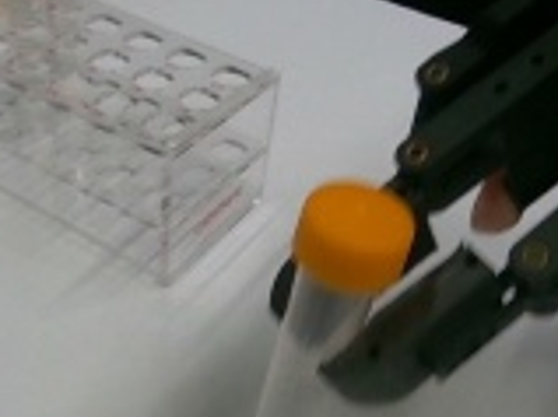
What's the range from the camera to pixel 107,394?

28.1cm or so.

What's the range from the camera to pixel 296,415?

17.0cm or so.

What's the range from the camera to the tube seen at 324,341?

15.2cm or so.

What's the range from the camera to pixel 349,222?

14.0cm or so.

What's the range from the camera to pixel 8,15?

33.9cm or so.

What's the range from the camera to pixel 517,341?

33.1cm or so.

